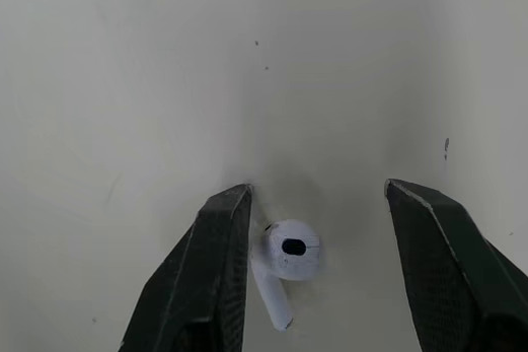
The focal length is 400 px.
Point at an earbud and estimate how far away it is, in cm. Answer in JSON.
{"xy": [285, 253], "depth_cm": 10.5}
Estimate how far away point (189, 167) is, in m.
0.103
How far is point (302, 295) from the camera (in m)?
0.107
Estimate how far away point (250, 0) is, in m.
0.097
